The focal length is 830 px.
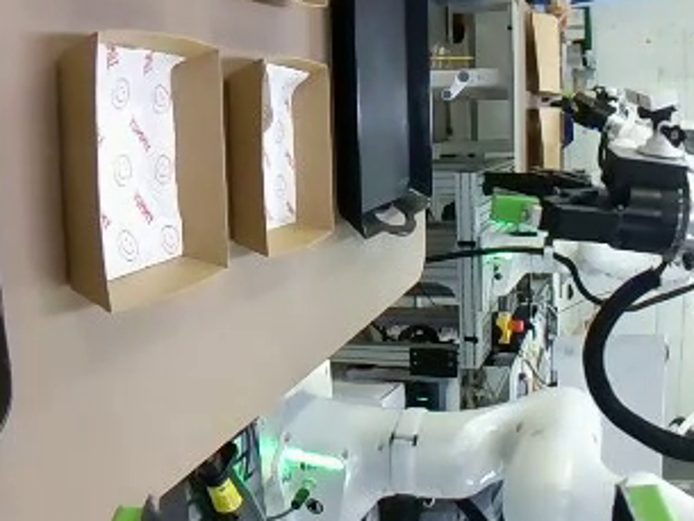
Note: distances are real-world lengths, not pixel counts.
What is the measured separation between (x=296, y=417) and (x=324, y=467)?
7.5cm

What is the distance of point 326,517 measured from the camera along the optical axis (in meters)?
1.03

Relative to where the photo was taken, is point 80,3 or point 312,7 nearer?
point 80,3

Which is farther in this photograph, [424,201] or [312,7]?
[424,201]

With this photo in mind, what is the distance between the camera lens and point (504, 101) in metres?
2.76

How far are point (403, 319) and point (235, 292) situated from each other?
201.2 centimetres

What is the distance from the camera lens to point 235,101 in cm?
57.5

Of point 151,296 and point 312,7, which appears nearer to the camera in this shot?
point 151,296

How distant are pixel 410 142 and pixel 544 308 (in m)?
2.15

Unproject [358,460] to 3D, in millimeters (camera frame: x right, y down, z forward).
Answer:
(12, 246, 992)

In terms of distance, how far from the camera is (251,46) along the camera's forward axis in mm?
613

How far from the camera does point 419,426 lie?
3.268 ft

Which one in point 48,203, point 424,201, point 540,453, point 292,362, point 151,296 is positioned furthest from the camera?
point 424,201

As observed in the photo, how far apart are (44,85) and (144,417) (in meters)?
0.21

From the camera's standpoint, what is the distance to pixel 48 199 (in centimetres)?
40.4

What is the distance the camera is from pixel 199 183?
520 mm

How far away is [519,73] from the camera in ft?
7.74

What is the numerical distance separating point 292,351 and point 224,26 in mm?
281

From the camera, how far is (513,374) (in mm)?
2598

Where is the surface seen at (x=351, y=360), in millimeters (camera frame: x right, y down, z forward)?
(12, 321, 2631)

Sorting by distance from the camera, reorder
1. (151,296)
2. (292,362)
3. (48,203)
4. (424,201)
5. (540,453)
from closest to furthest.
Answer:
(48,203) < (151,296) < (292,362) < (540,453) < (424,201)

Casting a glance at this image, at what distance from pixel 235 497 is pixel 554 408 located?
1.244 ft

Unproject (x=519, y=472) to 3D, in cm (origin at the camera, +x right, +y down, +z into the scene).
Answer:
(19.1, 23.8, 88.8)
